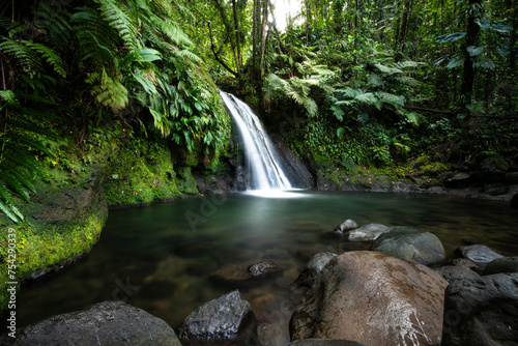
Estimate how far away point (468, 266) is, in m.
2.633
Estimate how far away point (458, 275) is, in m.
2.031
